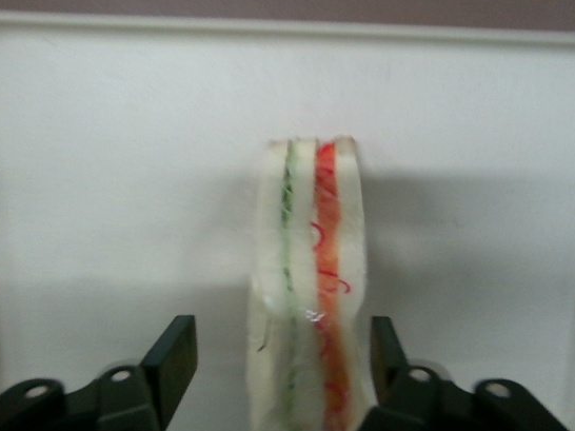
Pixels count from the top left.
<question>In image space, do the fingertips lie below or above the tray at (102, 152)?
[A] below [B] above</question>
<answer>A</answer>
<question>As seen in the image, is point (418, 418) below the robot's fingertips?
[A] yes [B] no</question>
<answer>A</answer>
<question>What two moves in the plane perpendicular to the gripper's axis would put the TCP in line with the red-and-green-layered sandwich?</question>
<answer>right: 1.0 cm, then up: 0.6 cm</answer>
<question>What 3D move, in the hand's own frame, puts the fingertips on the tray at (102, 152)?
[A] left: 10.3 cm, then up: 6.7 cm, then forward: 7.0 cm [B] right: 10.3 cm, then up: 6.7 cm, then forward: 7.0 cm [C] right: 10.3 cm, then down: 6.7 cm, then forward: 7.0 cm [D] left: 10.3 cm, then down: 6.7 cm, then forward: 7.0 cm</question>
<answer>A</answer>
